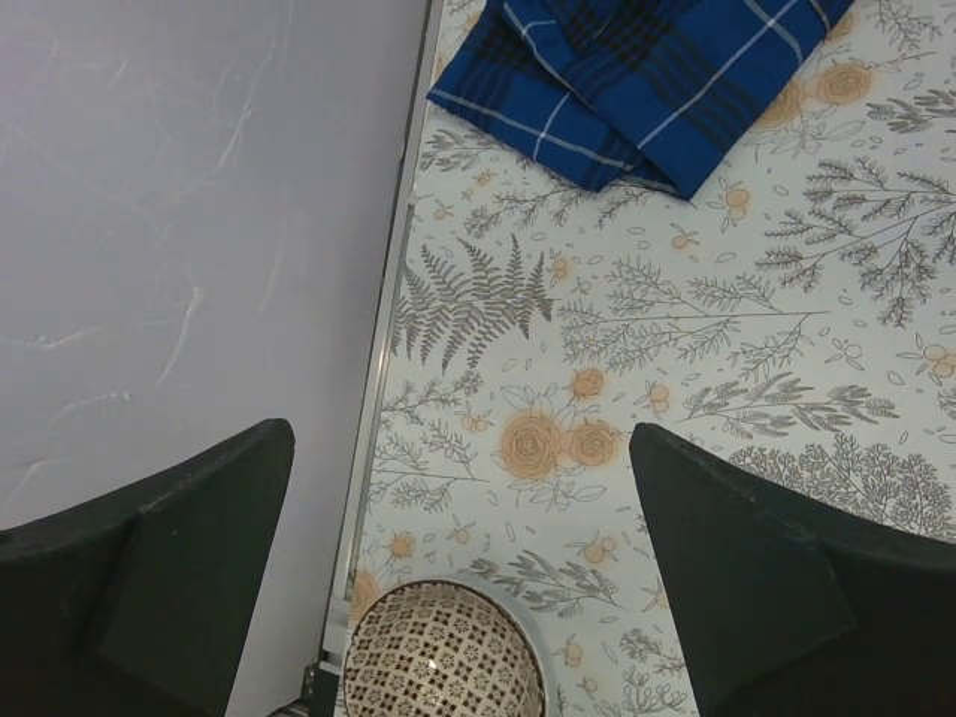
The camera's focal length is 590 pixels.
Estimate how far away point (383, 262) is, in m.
0.511
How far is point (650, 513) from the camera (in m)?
0.136
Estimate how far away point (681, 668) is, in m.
0.331
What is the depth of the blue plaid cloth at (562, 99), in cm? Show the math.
Real span ≈ 23.3 cm
Edges: (430, 99), (773, 99)
Span in the image = 773 - 430 = 343 px
Distance = focal length · real span / span in the image = 590 · 23.3 / 343 = 40.1 cm
